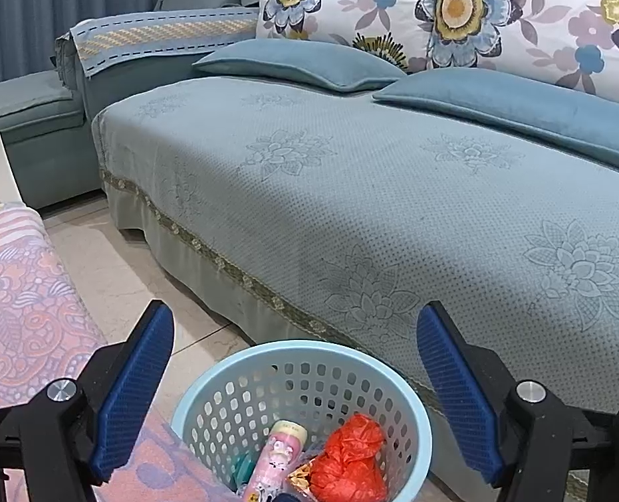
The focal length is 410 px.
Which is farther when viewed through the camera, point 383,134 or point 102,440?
point 383,134

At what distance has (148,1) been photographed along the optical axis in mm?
2040

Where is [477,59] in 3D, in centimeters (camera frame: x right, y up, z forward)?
(39.4, 43.2, 81.3)

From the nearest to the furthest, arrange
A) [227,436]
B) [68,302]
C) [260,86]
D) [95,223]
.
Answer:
1. [68,302]
2. [227,436]
3. [260,86]
4. [95,223]

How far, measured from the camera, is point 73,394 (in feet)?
0.237

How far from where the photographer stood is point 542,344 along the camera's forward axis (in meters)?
0.357

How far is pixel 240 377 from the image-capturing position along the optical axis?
493mm

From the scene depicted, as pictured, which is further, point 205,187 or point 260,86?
point 260,86

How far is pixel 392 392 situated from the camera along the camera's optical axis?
1.519 ft

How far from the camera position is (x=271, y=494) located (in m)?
0.447

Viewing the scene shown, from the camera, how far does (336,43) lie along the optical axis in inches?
41.24

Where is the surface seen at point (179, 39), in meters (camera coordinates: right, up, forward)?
(-0.419, 0.676, 1.148)

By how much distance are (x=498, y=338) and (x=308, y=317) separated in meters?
0.308

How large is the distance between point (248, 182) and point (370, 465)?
434 millimetres

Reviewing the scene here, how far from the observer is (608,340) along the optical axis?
0.307 m

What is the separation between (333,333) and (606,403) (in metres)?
0.393

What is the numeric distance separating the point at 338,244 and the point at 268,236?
0.140m

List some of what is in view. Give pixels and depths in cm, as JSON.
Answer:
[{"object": "light blue plastic basket", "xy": [406, 414], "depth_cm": 43.6}, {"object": "crumpled orange-red bag", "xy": [350, 467], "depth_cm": 45.8}, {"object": "blue sofa", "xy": [433, 227], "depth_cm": 45.1}, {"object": "pink bottle", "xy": [272, 461], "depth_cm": 49.8}]
